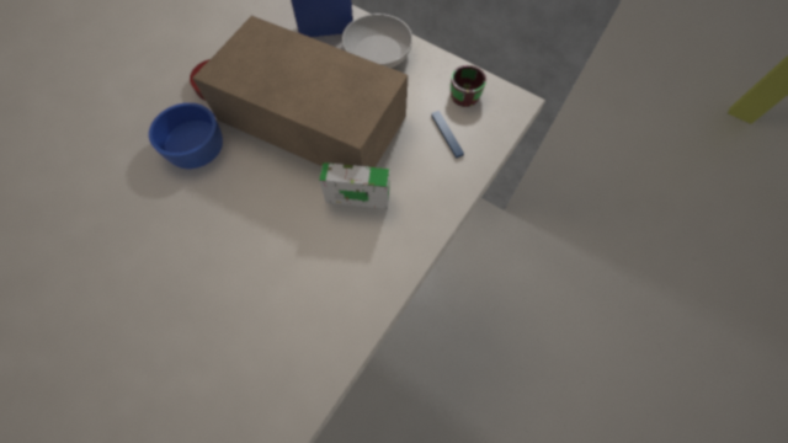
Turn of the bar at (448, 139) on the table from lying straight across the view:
67 deg
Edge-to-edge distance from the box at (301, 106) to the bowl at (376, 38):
0.041 m
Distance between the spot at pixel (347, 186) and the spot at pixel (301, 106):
0.117 m
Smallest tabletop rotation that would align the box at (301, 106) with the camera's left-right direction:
26 deg
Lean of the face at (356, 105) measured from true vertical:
90 deg
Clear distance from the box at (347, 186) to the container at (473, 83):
0.178 m
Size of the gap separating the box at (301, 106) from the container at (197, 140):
0.006 m
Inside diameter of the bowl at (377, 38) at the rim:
0.105 m
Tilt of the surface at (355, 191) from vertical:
0 deg
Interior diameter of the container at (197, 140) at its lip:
0.079 m
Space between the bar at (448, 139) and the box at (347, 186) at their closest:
0.108 m
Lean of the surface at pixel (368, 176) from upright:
90 deg
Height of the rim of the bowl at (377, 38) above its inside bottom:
0.026 m
